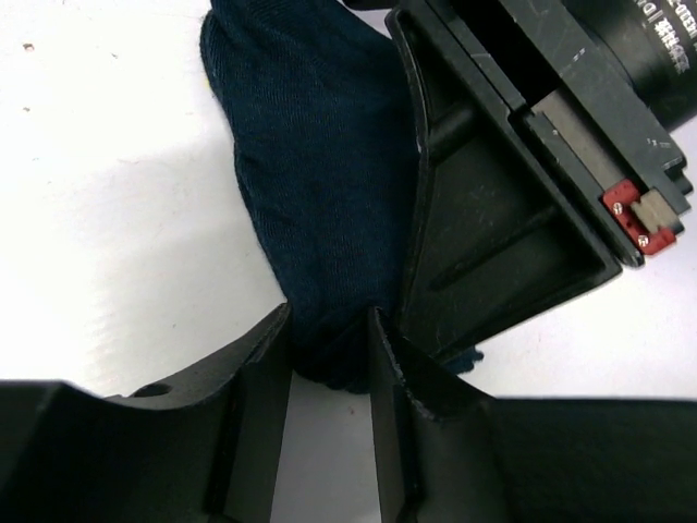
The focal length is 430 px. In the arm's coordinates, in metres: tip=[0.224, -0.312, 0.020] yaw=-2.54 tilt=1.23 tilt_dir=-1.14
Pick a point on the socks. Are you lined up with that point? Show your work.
Socks: at (316, 163)
Going straight down, the gripper lands at: (323, 317)
Offset right in the picture: about -0.006 m
Offset up in the picture: about 0.060 m
Picture right, in the arm's axes = (cos(yaw), sin(yaw)) = (cos(-2.54), sin(-2.54)) = (-0.824, -0.566)
Picture up, in the arm's axes = (-sin(yaw), cos(yaw)) = (0.566, -0.824)
Move = offset right * picture right + offset up * picture up = -0.006 * (-0.824, -0.566) + 0.060 * (0.566, -0.824) = (0.039, -0.046) m
Target = tip + move = (0.224, -0.312) + (0.039, -0.046) = (0.263, -0.358) m
Distance to move = sqrt(0.039^2 + (-0.046)^2) = 0.060 m
Lined up (within 0.02 m)? 0.060 >= 0.02, so no
